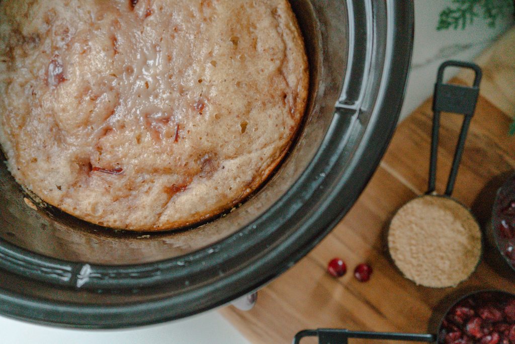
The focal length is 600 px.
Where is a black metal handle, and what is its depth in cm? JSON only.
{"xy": [456, 106], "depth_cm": 42.7}
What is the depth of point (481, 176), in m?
0.471
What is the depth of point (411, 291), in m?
0.458
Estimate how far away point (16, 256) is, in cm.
31.0
